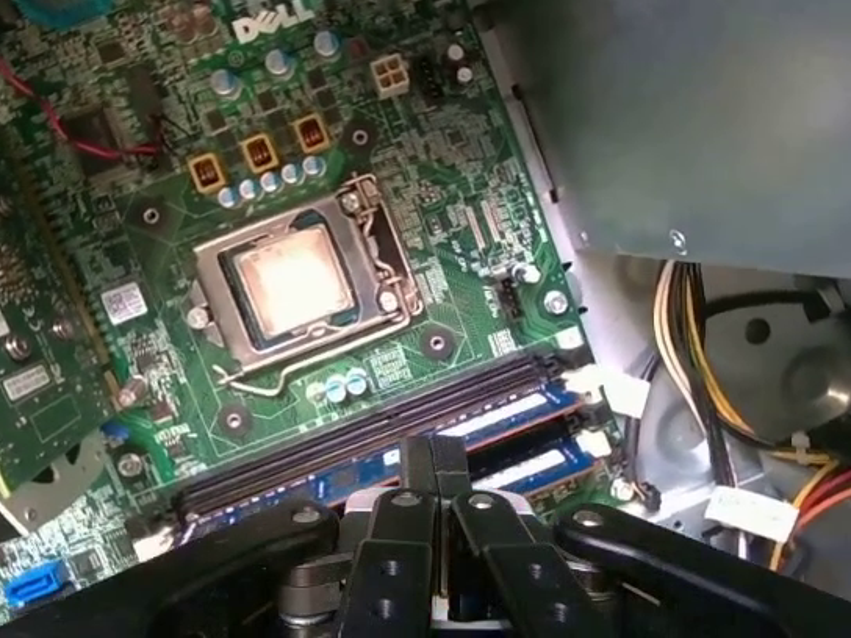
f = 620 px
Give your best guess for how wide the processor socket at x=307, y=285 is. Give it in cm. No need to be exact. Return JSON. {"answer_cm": 5}
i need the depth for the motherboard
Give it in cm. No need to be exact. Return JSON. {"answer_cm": 21}
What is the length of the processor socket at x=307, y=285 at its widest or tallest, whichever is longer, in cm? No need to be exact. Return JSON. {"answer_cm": 7}
